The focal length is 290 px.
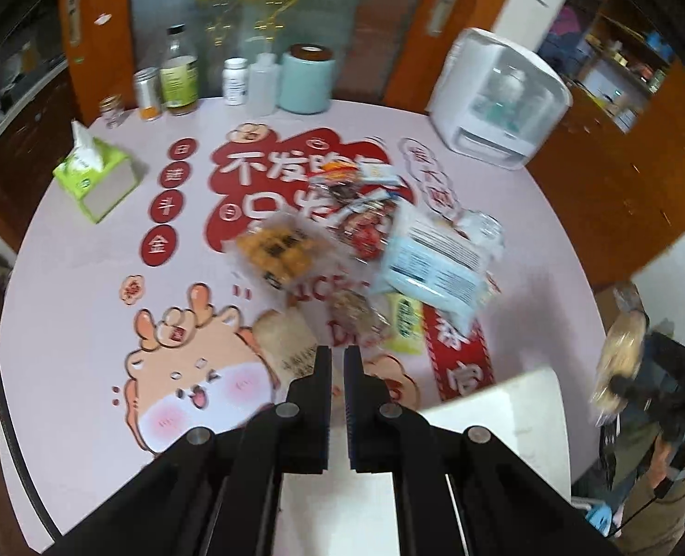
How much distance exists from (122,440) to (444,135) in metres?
0.75

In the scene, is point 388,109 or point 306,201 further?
point 388,109

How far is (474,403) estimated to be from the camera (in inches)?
12.00

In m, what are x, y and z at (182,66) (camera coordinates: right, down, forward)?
(-0.283, -0.386, 0.348)

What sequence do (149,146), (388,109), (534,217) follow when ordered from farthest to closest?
(388,109) → (534,217) → (149,146)

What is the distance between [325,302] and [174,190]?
274mm

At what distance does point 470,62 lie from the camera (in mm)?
401

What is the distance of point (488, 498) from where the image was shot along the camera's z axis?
4.0cm

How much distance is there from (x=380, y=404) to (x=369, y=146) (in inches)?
19.72

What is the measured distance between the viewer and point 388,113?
0.58 metres

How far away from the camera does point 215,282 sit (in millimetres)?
306

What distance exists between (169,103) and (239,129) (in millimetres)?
170

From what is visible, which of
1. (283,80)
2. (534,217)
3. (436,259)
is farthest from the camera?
(534,217)

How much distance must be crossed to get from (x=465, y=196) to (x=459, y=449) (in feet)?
1.69

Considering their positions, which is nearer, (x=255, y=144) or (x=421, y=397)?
(x=421, y=397)

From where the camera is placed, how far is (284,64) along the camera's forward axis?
0.41 metres

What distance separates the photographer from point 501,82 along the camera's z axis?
409 mm

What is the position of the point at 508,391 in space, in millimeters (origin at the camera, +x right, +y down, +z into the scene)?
(225, 151, 315)

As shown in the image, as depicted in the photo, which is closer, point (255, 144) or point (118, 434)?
point (118, 434)

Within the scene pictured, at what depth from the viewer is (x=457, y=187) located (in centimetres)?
49.9

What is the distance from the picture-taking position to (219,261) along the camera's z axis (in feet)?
1.05

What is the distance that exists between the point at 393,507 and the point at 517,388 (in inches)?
8.42

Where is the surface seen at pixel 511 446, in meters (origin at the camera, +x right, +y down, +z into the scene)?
(0.230, 0.223, 0.283)
